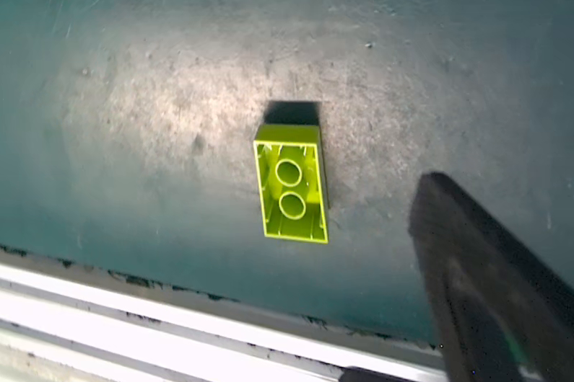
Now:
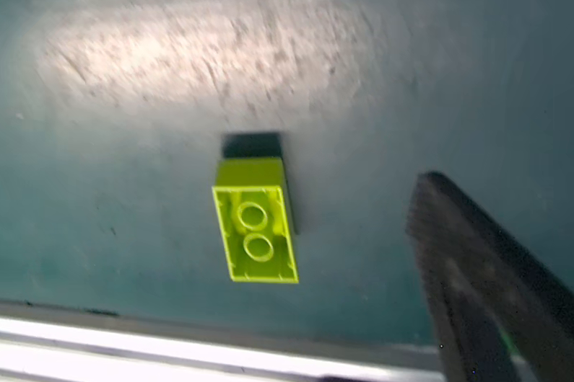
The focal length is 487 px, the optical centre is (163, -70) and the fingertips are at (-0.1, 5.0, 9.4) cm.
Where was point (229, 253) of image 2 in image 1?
[265, 208]
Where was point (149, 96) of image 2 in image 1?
[200, 62]
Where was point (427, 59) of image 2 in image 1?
[460, 44]
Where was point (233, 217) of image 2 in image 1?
[270, 172]
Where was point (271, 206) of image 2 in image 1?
[307, 163]
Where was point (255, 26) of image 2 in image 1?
[301, 2]
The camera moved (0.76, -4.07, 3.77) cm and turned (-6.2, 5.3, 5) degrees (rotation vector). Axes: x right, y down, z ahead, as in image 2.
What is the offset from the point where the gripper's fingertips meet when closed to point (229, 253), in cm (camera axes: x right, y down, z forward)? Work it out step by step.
Same point in image 1: (265, 208)
Lens distortion: small
Without the rotation = (265, 208) rotated by (6.2, -5.3, -5) degrees = (235, 131)
Shift in y = 131 − 253 = -122 px
Pixels from centre = 131 − (-70) = 201 px
Depth = (focal length × move down − pixels from centre × move ahead) / shift = (487 × (-4.07) − 201 × 3.77) / (-122) = (-1982.09 − 757.77) / (-122) = -2739.86 / (-122) = 22.5 cm
Right of the camera ≈ 3.1 cm
Down from the camera ≈ 14.0 cm
From the fingertips = (right, down, depth) − fingertips = (3.1, 14.0, 22.5) − (-0.1, 5.0, 9.4) = (3.2, 9.0, 13.1) cm
Would the fingertips close on that exact spot? no
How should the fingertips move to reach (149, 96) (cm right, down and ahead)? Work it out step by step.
Same point in image 1: (200, 62)
Lens distortion: small
Without the rotation = (200, 62) rotated by (6.2, -5.3, -5) degrees = (163, 5)
Shift in y = 5 − 96 = -91 px
Pixels from centre = 5 − (-70) = 75 px
Depth = (focal length × move down − pixels from centre × move ahead) / shift = (487 × (-4.07) − 75 × 3.77) / (-91) = (-1982.09 − 282.75) / (-91) = -2264.84 / (-91) = 24.9 cm
Right of the camera ≈ -0.7 cm
Down from the camera ≈ 8.0 cm
From the fingertips = (right, down, depth) − fingertips = (-0.7, 8.0, 24.9) − (-0.1, 5.0, 9.4) = (-0.6, 3.0, 15.5) cm
Would the fingertips close on that exact spot? no
